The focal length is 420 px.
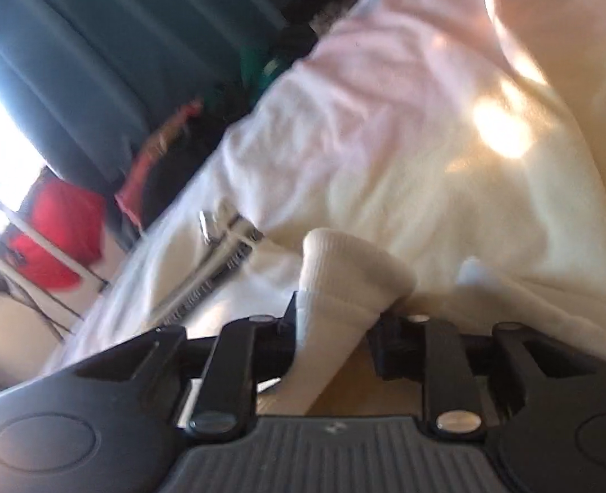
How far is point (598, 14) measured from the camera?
13.9cm

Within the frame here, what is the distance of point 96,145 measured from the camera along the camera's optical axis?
1276mm

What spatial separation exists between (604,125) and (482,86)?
75mm

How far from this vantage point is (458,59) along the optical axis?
8.05 inches

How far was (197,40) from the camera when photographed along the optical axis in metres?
1.26

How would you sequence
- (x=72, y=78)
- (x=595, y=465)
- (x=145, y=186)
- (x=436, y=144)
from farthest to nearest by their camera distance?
(x=72, y=78) > (x=145, y=186) > (x=436, y=144) > (x=595, y=465)

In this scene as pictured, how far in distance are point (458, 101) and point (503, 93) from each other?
0.03 meters

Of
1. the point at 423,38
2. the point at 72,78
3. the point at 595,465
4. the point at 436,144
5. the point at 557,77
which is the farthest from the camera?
the point at 72,78

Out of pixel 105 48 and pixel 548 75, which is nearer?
pixel 548 75

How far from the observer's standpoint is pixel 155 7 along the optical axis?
1179 millimetres

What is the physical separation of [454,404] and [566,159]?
0.323ft

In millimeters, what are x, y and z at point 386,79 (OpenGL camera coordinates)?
(55, 110, -259)

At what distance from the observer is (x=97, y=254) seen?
3.849ft

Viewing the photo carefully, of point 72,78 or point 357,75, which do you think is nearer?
point 357,75

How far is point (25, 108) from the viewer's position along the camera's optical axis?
1.17 m

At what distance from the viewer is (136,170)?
1191mm

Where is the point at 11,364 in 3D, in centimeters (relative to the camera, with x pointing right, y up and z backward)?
(-135.1, -57.1, -154.1)

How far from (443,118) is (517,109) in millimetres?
45

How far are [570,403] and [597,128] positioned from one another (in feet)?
0.34

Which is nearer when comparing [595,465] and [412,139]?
[595,465]

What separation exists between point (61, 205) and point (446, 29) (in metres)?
1.16

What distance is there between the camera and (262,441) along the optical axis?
0.198ft

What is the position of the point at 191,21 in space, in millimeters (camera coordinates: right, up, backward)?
(-391, 743, -1230)
